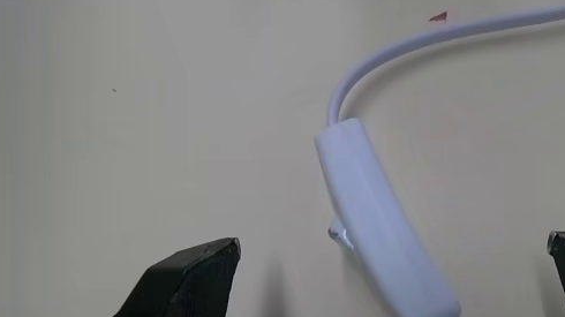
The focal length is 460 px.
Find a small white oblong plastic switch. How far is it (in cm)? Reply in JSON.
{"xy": [406, 277], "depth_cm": 10.5}
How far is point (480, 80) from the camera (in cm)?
15.1
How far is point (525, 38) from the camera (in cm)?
15.7
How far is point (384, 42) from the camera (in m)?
0.155
